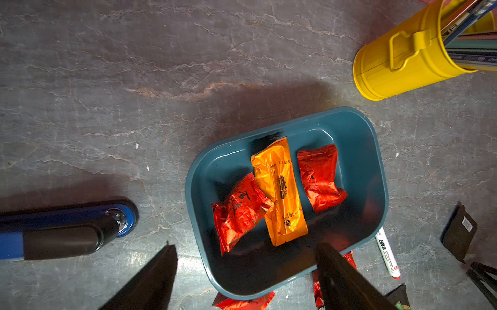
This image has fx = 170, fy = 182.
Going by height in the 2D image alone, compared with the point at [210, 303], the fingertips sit higher.
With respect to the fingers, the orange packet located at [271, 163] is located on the right.
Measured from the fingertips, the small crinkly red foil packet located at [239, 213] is 11.4 cm away.
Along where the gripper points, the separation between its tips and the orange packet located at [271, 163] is 13.7 cm.
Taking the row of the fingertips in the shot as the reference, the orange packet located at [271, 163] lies above it.
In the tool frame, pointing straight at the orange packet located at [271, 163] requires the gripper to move down.
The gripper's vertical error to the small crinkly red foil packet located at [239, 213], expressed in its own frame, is 6.6 cm down.
